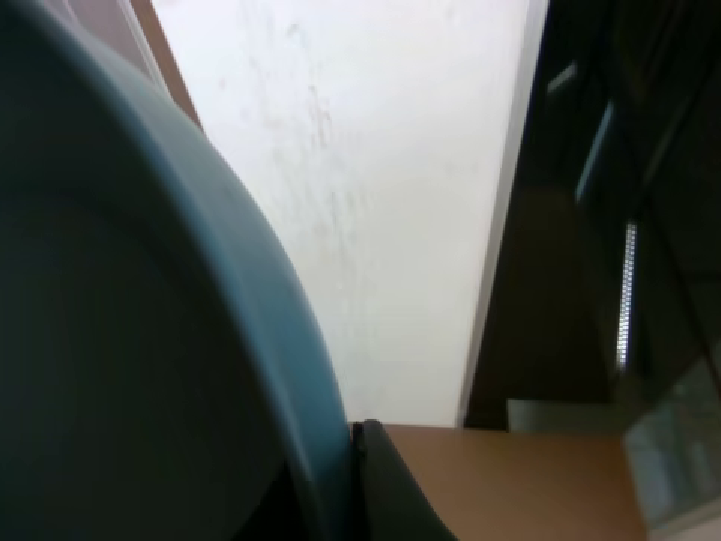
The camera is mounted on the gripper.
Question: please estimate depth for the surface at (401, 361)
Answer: 102.4cm

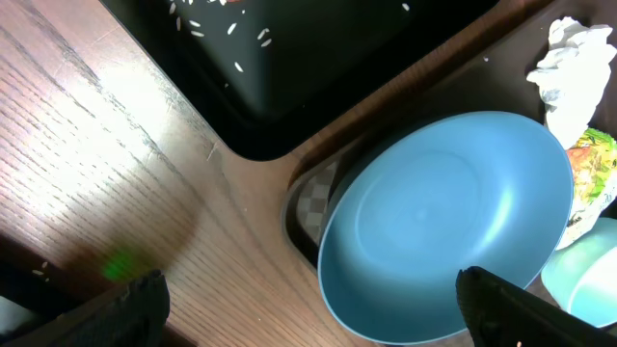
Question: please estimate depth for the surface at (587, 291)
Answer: 31.6cm

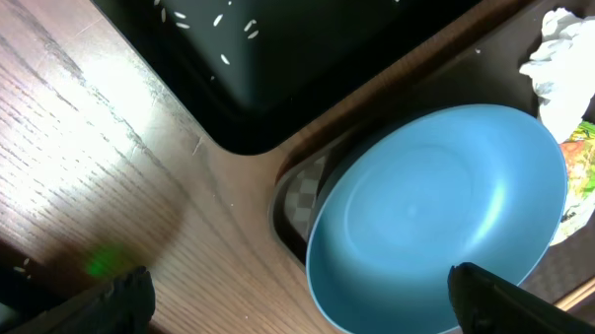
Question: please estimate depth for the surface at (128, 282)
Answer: 8.6cm

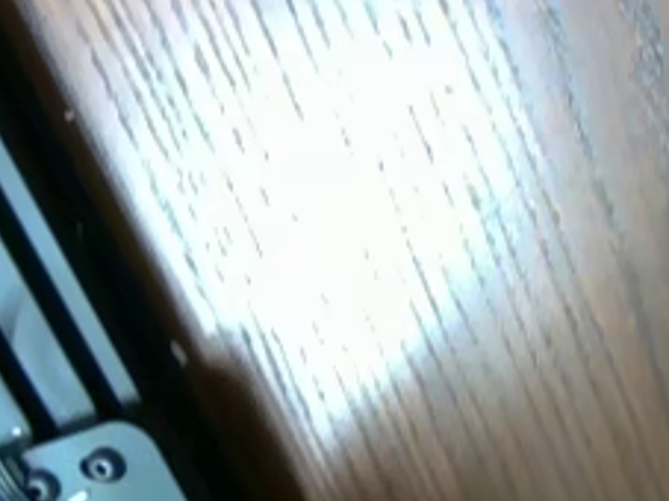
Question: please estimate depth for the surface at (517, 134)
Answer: 21.6cm

